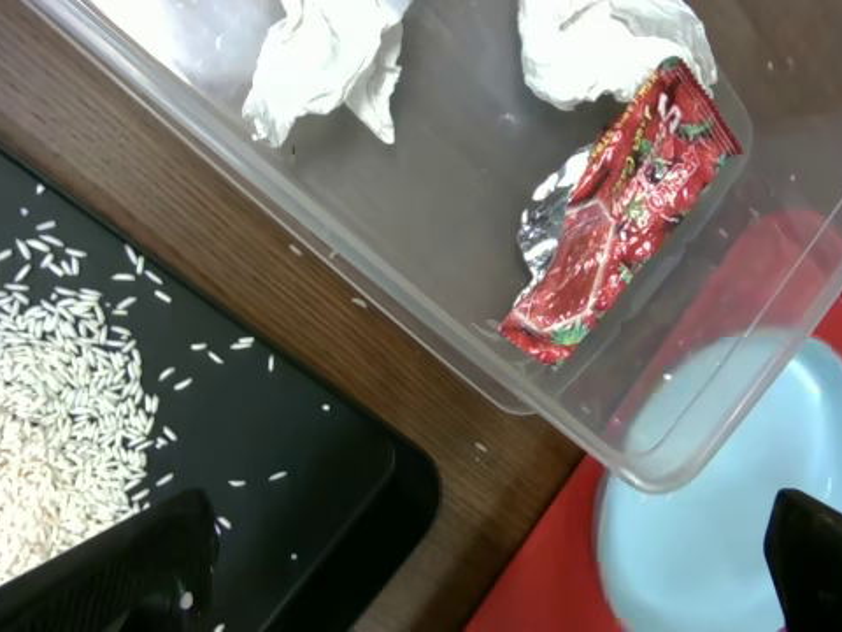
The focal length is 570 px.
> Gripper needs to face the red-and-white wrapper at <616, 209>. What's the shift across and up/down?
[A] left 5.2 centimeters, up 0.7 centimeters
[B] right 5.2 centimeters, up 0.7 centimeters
[B] right 5.2 centimeters, up 0.7 centimeters
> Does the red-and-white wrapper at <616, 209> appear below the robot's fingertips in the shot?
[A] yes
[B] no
[B] no
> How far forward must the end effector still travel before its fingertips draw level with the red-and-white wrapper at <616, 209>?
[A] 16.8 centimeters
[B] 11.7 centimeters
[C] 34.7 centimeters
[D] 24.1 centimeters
[A] 16.8 centimeters
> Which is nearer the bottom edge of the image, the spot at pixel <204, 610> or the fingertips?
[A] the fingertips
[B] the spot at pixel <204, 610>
[B] the spot at pixel <204, 610>
